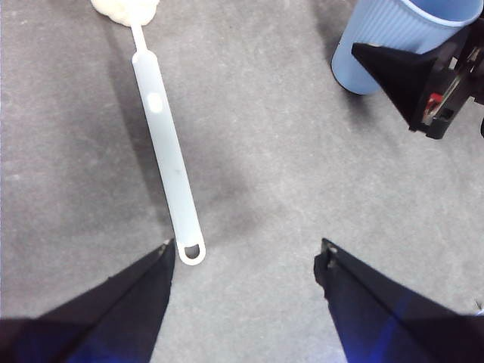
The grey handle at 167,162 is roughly 1.8 cm across.
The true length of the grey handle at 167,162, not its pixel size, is 16.8 cm.
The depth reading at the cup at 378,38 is 26.7 cm.
